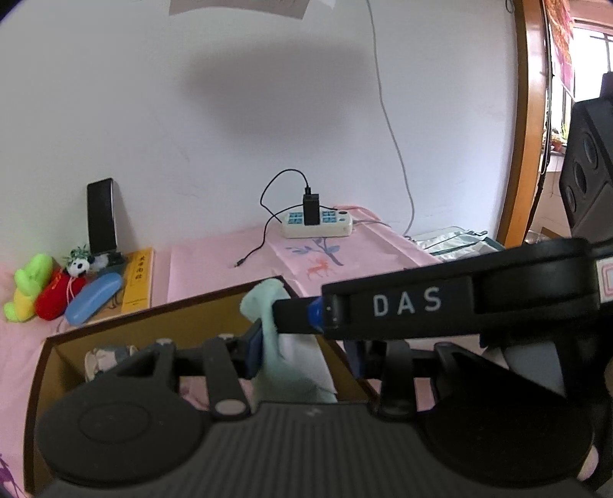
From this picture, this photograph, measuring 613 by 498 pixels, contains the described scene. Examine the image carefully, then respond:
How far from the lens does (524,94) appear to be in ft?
3.012

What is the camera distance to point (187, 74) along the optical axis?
47.8cm

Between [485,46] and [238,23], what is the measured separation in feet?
3.145

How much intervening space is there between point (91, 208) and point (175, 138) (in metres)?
0.244

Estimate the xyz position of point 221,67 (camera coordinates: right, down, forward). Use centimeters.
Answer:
(-20.8, -41.4, 50.2)

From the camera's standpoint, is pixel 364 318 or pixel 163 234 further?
pixel 163 234

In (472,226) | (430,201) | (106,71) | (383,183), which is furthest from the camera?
(472,226)

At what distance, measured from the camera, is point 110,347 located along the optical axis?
9.71 inches

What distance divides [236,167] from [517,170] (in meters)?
1.299

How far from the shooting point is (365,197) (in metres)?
0.830

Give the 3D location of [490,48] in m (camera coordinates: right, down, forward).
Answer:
(0.719, -0.849, 0.768)

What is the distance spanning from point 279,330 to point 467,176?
3.706 feet

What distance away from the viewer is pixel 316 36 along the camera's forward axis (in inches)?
21.58

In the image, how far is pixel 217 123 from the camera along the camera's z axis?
0.562 metres

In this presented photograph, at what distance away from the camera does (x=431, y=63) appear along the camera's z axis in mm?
708

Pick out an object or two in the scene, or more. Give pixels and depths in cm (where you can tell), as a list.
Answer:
- yellow book (137, 280): 49.1 cm
- black slab (100, 214): 47.7 cm
- green plush (27, 283)
- power strip (319, 228): 65.6 cm
- red plush (57, 292)
- open brown cardboard box (172, 317): 28.8 cm

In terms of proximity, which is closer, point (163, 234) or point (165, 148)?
point (165, 148)

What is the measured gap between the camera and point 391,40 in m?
0.624
